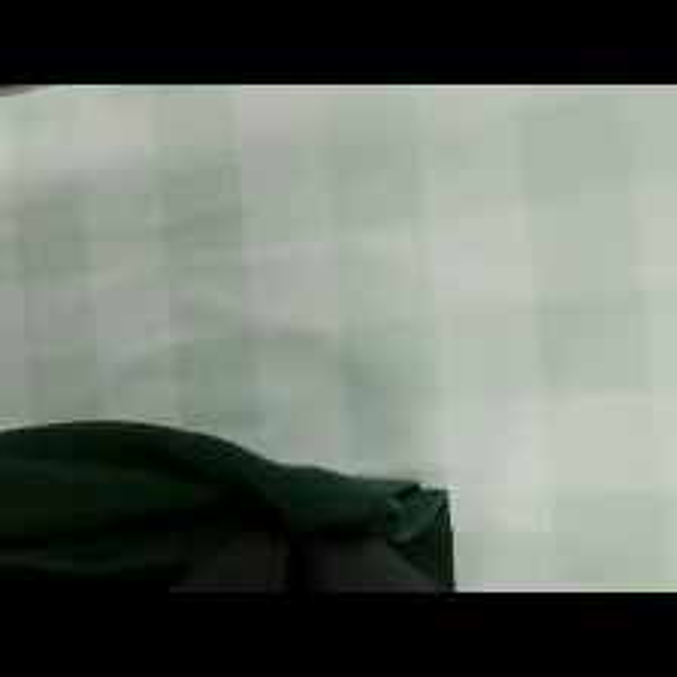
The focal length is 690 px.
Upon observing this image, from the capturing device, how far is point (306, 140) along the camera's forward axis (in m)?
0.304

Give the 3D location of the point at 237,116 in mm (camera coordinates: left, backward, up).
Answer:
(26, -312, 117)

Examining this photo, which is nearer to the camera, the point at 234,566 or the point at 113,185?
the point at 234,566

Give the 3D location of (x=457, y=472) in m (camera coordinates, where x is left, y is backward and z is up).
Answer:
(-0.069, -0.291, -0.041)

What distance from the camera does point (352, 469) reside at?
0.303 metres

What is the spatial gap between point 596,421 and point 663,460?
28 mm

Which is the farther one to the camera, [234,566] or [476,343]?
[476,343]

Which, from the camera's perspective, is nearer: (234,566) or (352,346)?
(234,566)

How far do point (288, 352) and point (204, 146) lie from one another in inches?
4.03

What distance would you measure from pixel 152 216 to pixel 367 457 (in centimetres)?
15.0

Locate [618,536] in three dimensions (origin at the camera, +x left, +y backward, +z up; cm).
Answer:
(-12.8, -27.5, -6.3)

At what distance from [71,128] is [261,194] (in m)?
0.104

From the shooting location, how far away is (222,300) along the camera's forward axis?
12.47 inches

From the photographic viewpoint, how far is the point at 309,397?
0.307 meters

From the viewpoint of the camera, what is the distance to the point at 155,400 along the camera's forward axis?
0.328 m

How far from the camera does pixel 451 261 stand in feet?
0.946

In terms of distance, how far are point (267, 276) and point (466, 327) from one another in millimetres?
90

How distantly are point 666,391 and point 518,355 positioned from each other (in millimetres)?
56

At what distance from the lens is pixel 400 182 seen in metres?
0.293

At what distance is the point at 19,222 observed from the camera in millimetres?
345

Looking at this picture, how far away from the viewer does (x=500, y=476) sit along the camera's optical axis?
11.27 inches
